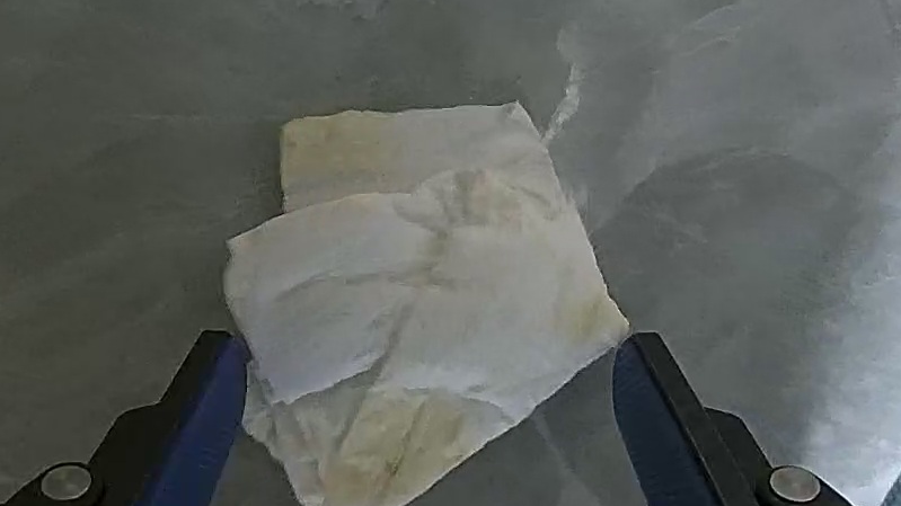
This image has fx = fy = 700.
gripper aperture needed for the crumpled tissue @ x=422, y=303? In centimeters, please. No need to be exact. Just the number.
6
